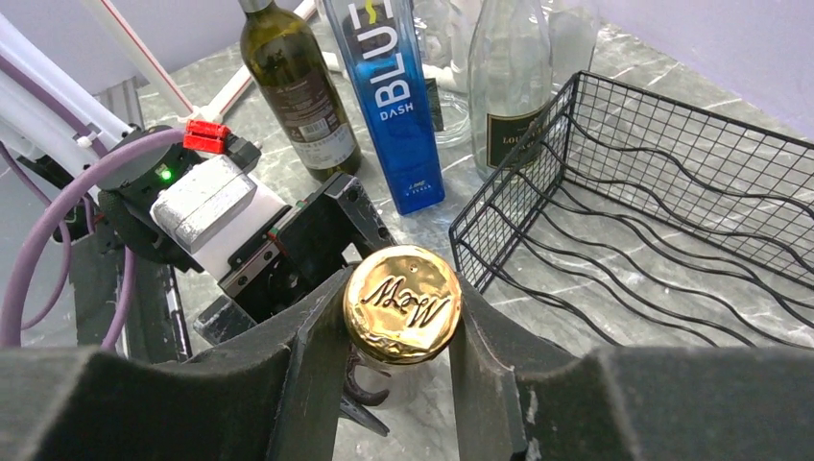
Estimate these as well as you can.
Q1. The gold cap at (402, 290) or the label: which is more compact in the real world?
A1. The gold cap

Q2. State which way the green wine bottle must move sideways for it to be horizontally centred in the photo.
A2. Right

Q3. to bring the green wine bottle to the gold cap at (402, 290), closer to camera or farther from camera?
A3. Closer

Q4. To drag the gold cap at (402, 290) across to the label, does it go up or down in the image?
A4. Up

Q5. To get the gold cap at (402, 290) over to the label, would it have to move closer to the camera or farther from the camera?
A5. Farther

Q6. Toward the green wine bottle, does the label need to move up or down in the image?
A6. Up

